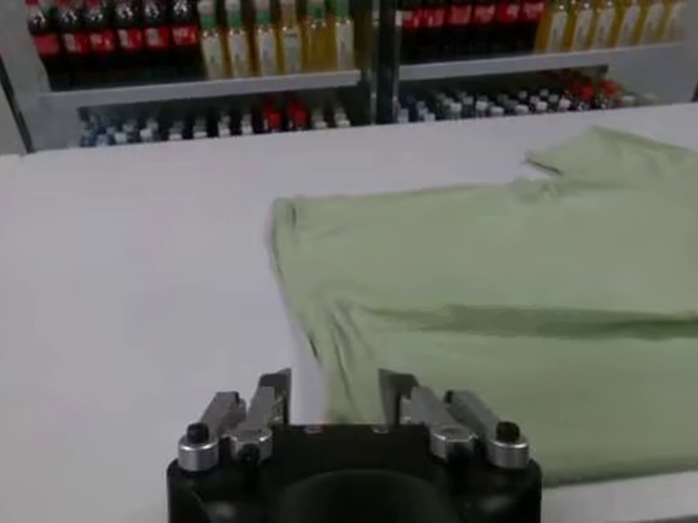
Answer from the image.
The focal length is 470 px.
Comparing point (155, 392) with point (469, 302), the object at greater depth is point (469, 302).
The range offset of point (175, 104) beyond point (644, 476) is 124.2 centimeters.
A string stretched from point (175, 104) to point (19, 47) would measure 46.3 centimeters.
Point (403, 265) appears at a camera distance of 42.5 centimeters.
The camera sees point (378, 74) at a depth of 127.6 centimeters.
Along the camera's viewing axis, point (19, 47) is 115.6 centimeters out.
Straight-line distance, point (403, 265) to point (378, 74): 99.0 centimeters.
